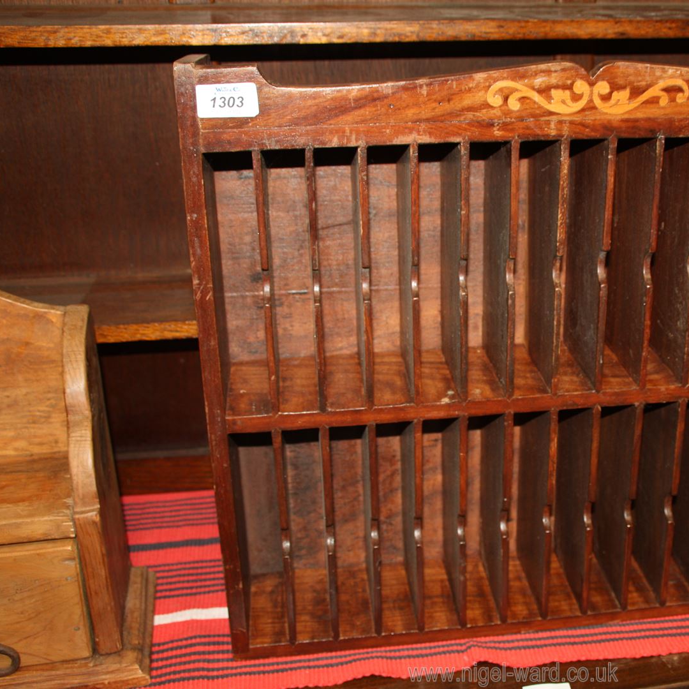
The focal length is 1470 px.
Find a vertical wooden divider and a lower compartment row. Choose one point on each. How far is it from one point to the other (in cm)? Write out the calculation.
Vertical wooden divider: pixel (316, 279), depth ≈ 87.1 cm
Lower compartment row: pixel (550, 512), depth ≈ 95.1 cm
Offset across the image ≈ 20.4 cm
Depth offset = 95.1 − 87.1 = 8.0 cm
Straight-line distance = √(offset across the image² + depth offset²) = √(20.4² + 8.0²) = 21.9 cm
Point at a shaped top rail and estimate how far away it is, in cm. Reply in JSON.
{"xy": [559, 105], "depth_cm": 85.0}
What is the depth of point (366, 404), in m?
0.896
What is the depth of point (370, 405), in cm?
89.5
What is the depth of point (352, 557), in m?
1.039
